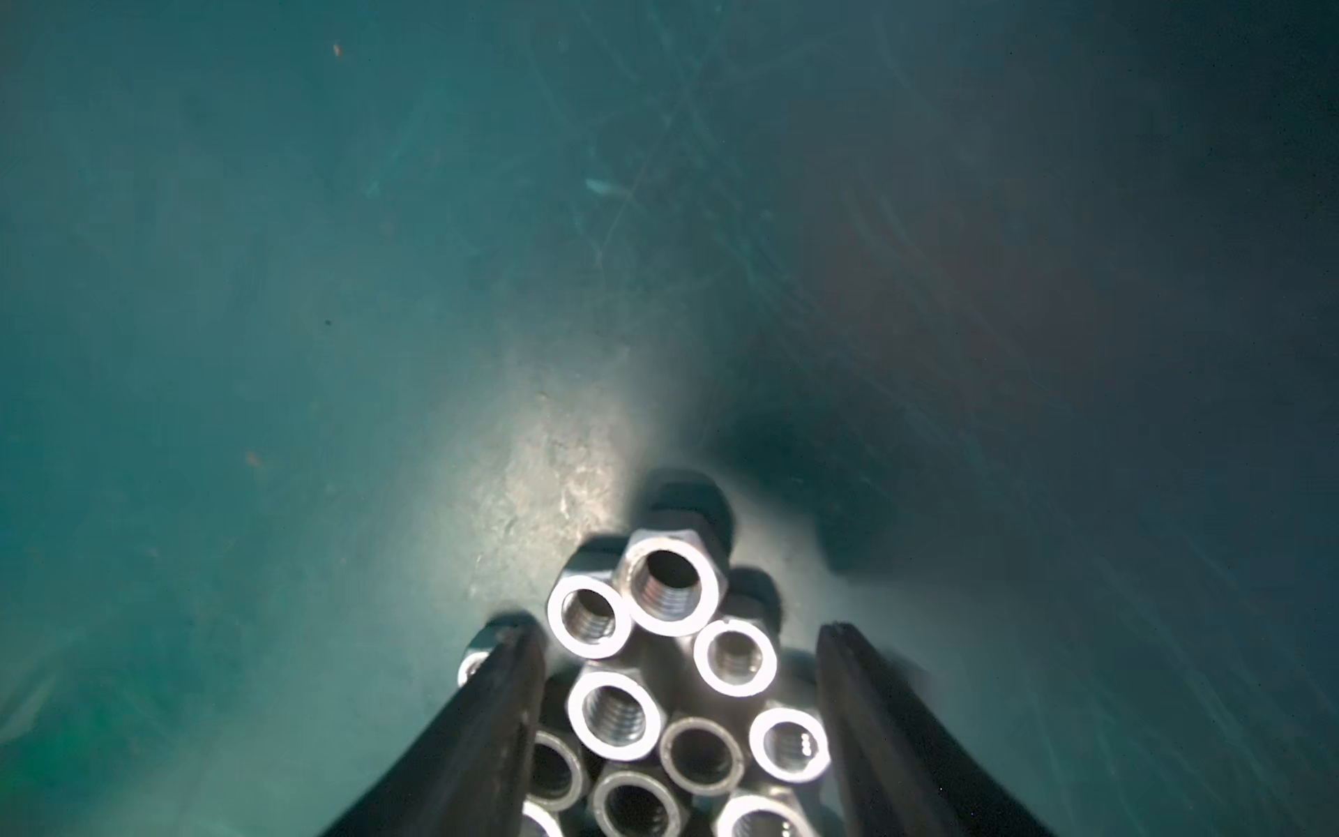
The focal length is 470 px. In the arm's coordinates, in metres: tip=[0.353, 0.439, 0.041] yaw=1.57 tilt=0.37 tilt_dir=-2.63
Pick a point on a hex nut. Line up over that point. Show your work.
Hex nut: at (671, 570)
Going straight down, the gripper lands at: (680, 635)
Offset right in the picture ≈ -0.003 m
Offset up in the picture ≈ 0.011 m
Picture right, in the arm's axes = (cos(yaw), sin(yaw)) = (cos(1.57), sin(1.57)) = (0.001, 1.000)
Picture up, in the arm's axes = (-sin(yaw), cos(yaw)) = (-1.000, 0.001)
Move = offset right × picture right + offset up × picture up = -0.003 × (0.001, 1.000) + 0.011 × (-1.000, 0.001) = (-0.011, -0.003) m
New position = tip + move = (0.353, 0.439) + (-0.011, -0.003) = (0.342, 0.436) m
Length of the move = √((-0.011)² + (-0.003)²) = 0.011 m
Lined up before the move (within 0.02 m)? 0.011 < 0.02, so yes
